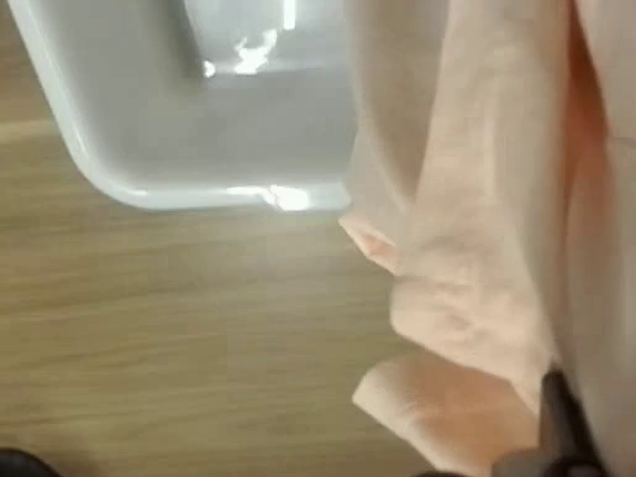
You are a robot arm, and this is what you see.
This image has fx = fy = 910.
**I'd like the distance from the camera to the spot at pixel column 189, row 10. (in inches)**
20.8

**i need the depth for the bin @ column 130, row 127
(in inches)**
19.4

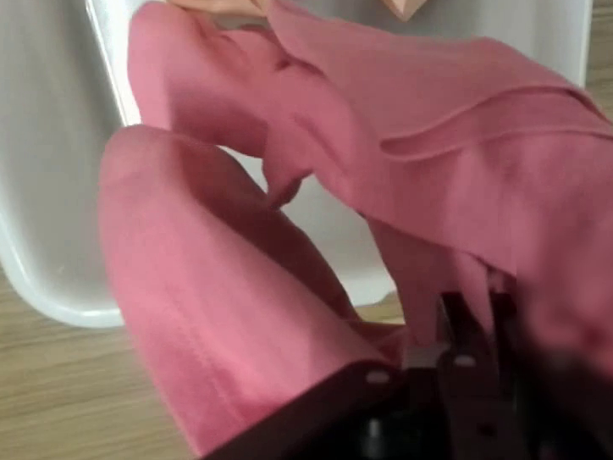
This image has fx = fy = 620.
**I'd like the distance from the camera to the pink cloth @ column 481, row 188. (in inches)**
6.0

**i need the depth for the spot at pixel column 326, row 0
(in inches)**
13.3

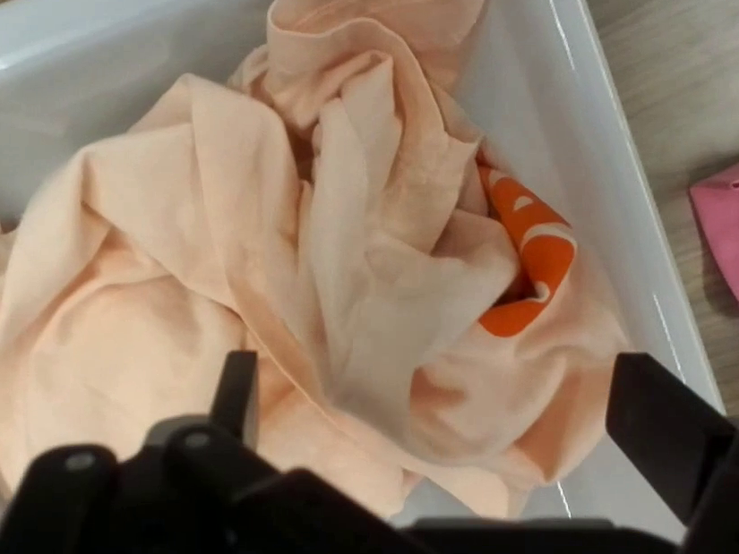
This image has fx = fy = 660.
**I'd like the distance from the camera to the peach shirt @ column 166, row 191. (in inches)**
8.9

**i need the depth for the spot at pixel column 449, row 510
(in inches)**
12.7

